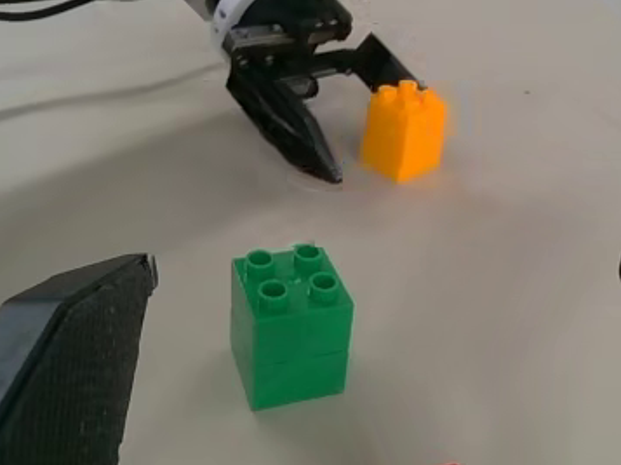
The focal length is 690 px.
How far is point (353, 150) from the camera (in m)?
0.376
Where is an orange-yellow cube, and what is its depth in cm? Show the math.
Location: (407, 115)
Endpoints: (396, 179), (413, 82)
Span in the image = sqrt((413 - 396)^2 + (179 - 82)^2) = 98 px
Real span: about 5.0 cm
Distance from the camera = focal length * real span / span in the image = 690 * 5.0 / 98 = 35.2 cm
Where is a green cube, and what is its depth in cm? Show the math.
Location: (291, 302)
Endpoints: (292, 249), (292, 401)
Span in the image = 401 - 249 = 152 px
Real span: about 4.9 cm
Distance from the camera = focal length * real span / span in the image = 690 * 4.9 / 152 = 22.2 cm
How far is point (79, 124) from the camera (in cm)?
36.4
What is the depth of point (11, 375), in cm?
6.4
